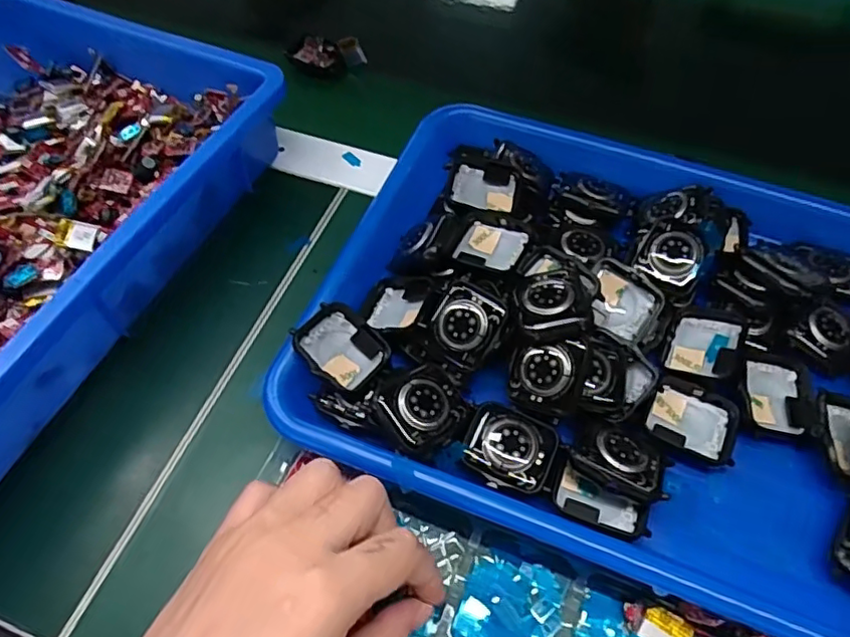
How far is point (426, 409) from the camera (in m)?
0.274
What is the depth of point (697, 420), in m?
0.290
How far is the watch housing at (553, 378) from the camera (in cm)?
28.4
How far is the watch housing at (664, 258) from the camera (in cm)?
32.8
